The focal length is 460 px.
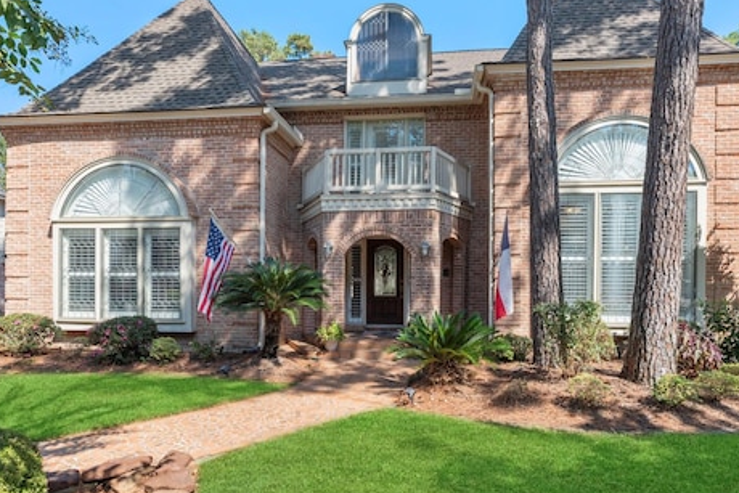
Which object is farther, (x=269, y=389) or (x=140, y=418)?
(x=269, y=389)

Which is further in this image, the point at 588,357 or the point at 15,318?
the point at 15,318

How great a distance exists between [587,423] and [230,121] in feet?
30.1

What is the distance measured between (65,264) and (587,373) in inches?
444

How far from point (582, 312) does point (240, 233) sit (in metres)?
7.22

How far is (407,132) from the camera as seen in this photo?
477 inches

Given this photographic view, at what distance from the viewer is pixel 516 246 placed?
9627 mm

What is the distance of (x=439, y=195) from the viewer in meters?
10.3

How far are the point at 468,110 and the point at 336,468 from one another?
9553 mm

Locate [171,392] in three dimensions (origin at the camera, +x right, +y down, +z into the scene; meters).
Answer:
(-3.12, 2.32, 7.36)

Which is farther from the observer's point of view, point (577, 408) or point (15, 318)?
point (15, 318)

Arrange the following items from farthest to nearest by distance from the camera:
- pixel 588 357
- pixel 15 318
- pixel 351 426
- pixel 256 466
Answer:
pixel 15 318 > pixel 588 357 > pixel 351 426 > pixel 256 466

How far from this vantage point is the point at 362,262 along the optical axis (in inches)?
496

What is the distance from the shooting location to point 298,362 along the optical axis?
920 centimetres

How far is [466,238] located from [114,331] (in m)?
7.97

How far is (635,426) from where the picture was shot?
17.0 feet

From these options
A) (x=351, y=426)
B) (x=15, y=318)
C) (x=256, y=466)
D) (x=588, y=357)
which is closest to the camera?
(x=256, y=466)

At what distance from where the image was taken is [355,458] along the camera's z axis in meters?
4.45

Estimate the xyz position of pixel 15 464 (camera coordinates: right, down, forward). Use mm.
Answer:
(-2349, 1458, 3114)

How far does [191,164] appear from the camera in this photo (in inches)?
426

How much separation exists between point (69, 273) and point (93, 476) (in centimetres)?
850

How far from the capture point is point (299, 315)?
11.6 meters

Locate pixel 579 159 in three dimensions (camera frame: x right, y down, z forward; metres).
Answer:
(4.38, -1.79, 9.61)
